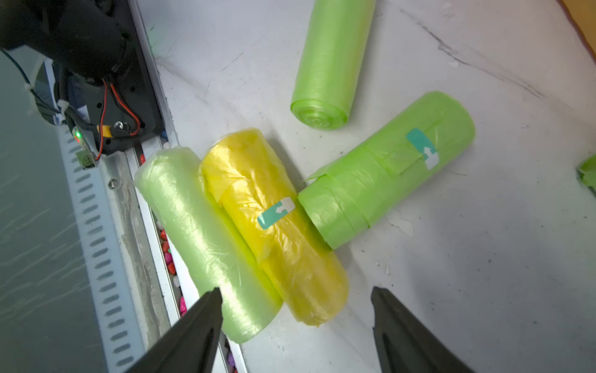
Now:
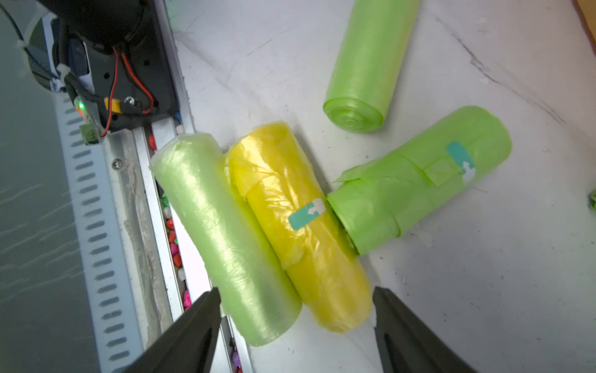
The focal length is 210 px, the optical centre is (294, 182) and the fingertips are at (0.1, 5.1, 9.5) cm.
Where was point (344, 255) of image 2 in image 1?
[313, 249]
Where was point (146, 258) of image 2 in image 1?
[143, 268]
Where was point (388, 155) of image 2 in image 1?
[354, 149]
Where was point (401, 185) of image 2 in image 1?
[364, 177]
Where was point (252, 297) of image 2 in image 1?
[230, 295]
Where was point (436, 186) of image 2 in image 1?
[397, 174]
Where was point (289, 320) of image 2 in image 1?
[268, 316]
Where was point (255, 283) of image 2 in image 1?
[232, 282]
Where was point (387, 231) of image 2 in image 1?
[355, 223]
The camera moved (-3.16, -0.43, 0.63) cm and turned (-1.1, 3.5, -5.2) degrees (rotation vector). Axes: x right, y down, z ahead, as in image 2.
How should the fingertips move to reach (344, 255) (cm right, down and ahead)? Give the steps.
In image 1: (313, 249)
Lens distortion: small
Without the rotation = (313, 249) rotated by (1.1, -3.5, 5.2) degrees = (294, 245)
Parallax in x = 294 − 344 = -50 px
Pixels from centre = 294 − 294 = 0 px
Depth = (focal length × move right − pixels from centre × move ahead) / parallax = (210 × (-3.16) − 0 × 0.63) / (-50) = (-663.6 − 0) / (-50) = -663.6 / (-50) = 13.3 cm
Right of the camera ≈ 3.2 cm
Down from the camera ≈ 4.3 cm
From the fingertips = (right, down, depth) − fingertips = (3.2, 4.3, 13.3) − (0.1, 5.1, 9.5) = (3.1, -0.8, 3.8) cm
Would closing now pinch that exact spot? no
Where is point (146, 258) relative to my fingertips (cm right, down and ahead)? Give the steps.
In image 1: (143, 268)
Lens distortion: small
Without the rotation = (143, 268) rotated by (1.1, -3.5, 5.2) degrees = (116, 252)
Parallax in x = 116 − 146 = -30 px
Pixels from centre = 116 − 294 = -178 px
Depth = (focal length × move right − pixels from centre × move ahead) / parallax = (210 × (-3.16) − (-178) × 0.63) / (-30) = (-663.6 − (-112.14)) / (-30) = -551.46 / (-30) = 18.4 cm
Right of the camera ≈ -13.0 cm
Down from the camera ≈ 6.2 cm
From the fingertips = (right, down, depth) − fingertips = (-13.0, 6.2, 18.4) − (0.1, 5.1, 9.5) = (-13.1, 1.1, 8.9) cm
Would closing now pinch that exact spot? no
